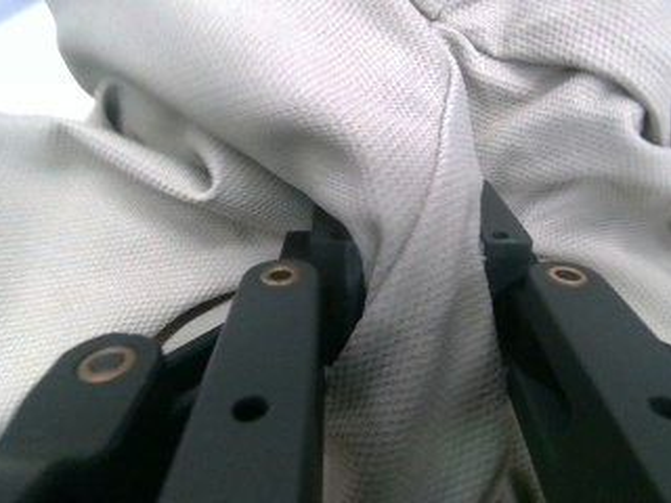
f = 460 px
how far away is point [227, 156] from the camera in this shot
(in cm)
~9.7 cm
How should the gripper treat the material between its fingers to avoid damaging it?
Hold it with a gentle but steady grip and lift it slowly so that it doesn't snag or stretch.
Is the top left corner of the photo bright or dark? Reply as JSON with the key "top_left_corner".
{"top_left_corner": "bright"}
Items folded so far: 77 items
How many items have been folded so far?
So far, 77 items have been folded.
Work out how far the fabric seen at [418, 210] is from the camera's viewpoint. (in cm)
~8.3 cm
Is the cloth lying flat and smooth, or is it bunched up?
The cloth is bunched up into folds.
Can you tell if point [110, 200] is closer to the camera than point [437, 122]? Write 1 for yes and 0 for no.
0
